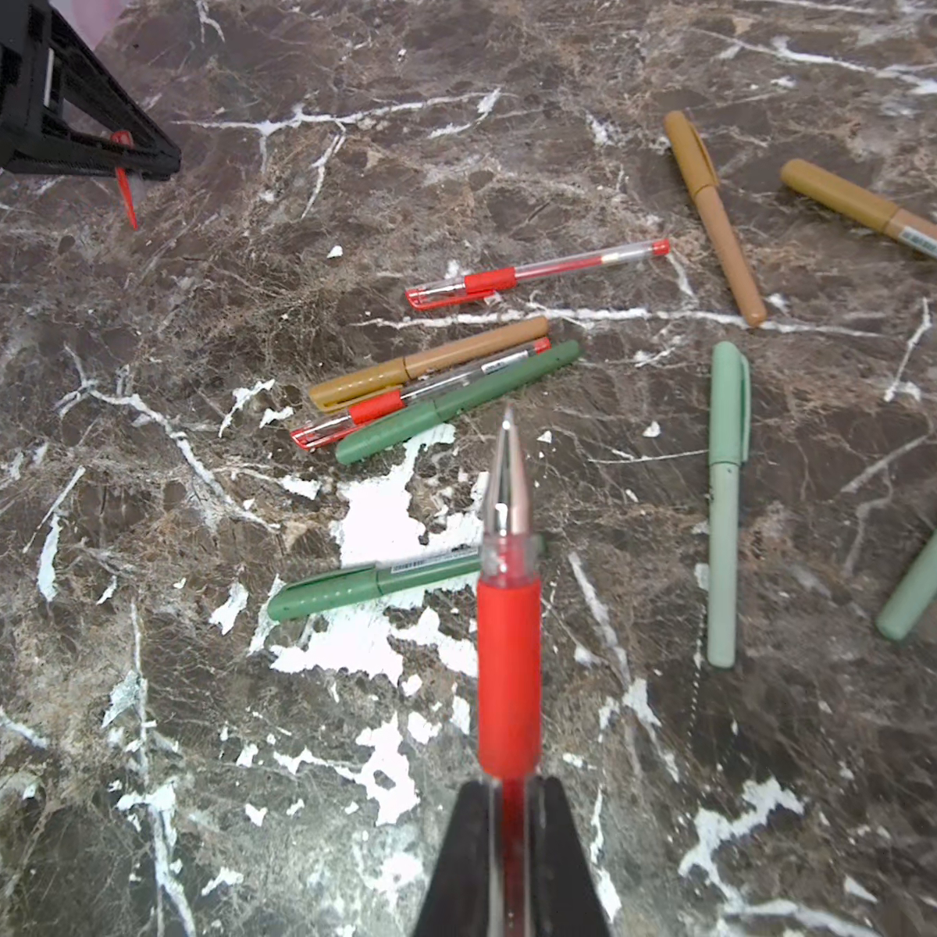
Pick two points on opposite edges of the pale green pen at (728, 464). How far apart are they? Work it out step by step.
True span ≈ 13.6 cm
Edges: (725, 667), (730, 343)
Apparent span = √((730 − 725)² + (667 − 343)²) = 324 px
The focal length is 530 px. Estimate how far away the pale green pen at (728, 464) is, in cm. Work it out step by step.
Distance = focal length × true span ÷ apparent span = 530 × 13.6 ÷ 324 = 22.2 cm
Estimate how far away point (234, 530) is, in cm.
28.8
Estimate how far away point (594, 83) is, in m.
0.34
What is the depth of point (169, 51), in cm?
46.7
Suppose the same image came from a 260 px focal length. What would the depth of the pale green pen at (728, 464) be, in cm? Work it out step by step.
Distance = focal length × true span ÷ apparent span = 260 × 13.6 ÷ 324 = 10.9 cm
